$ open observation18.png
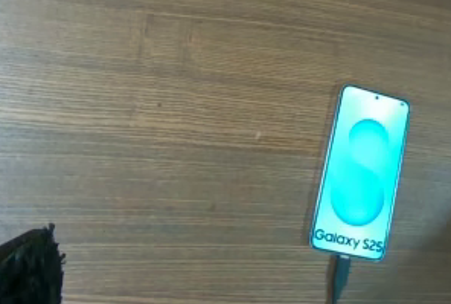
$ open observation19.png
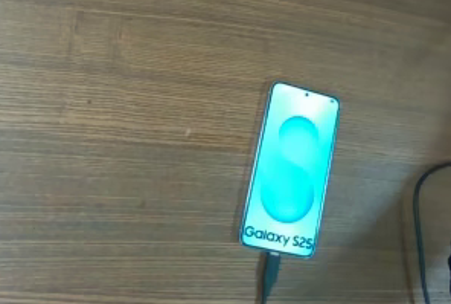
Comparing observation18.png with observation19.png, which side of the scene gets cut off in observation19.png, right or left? left
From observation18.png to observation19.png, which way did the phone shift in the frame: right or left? left
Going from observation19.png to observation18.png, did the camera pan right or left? left
